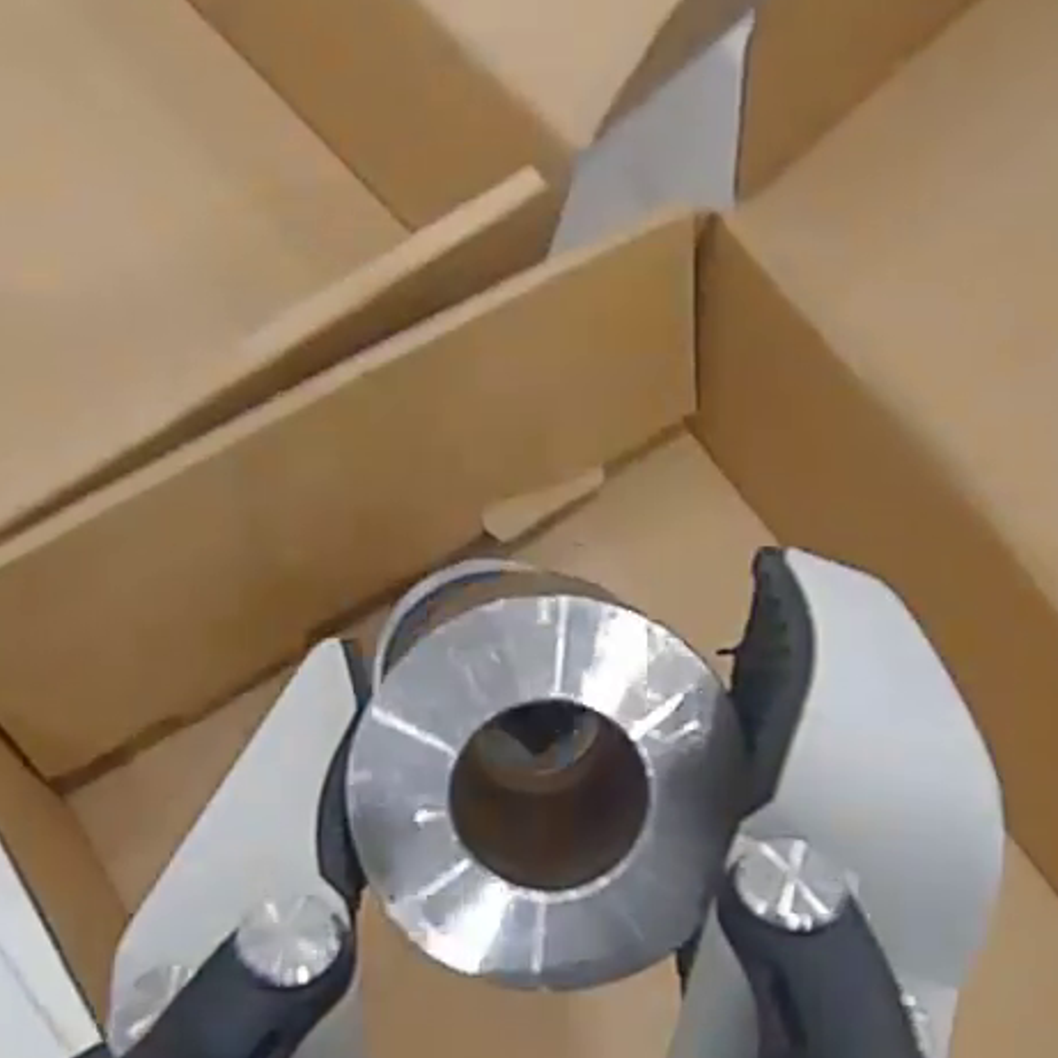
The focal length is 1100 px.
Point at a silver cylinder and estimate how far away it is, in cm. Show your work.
Pixel: (542, 781)
Edges: (489, 978), (599, 587)
Size in pixels = √((599 - 489)² + (978 - 587)²) = 406 px
Real size ≈ 4.0 cm
Distance = focal length · real size / size in pixels = 1100 · 4.0 / 406 = 10.8 cm
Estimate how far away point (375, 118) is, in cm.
31.4
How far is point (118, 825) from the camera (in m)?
0.272
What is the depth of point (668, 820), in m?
0.108
